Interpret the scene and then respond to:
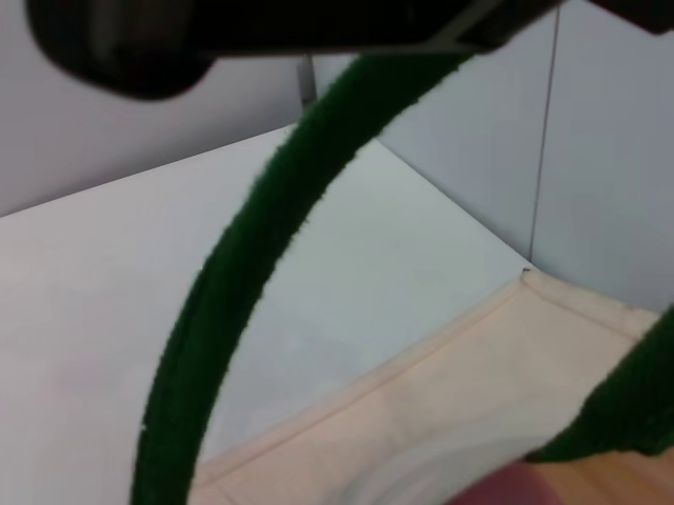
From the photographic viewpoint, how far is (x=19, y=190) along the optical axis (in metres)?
0.630

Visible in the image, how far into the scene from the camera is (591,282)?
459 mm

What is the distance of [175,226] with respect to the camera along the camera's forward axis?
57.9 cm

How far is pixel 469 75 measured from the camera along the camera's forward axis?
0.492 m

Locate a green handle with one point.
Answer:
(242, 274)

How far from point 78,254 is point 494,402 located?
1.243ft

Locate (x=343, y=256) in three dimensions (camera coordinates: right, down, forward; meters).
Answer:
(0.000, 0.002, 0.517)

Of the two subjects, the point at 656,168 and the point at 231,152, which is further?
the point at 231,152

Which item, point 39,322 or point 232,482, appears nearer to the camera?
point 232,482

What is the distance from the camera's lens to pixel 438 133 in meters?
0.558

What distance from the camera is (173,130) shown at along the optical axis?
0.683 meters

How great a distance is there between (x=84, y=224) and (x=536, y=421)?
1.436ft

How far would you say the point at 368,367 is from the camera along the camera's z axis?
0.421m

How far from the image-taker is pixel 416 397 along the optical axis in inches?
15.61

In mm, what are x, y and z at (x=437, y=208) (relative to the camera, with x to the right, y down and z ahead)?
(81, -40, 554)

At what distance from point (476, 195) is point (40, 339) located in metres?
0.361

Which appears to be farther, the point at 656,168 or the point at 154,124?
the point at 154,124

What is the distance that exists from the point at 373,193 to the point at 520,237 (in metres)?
0.144
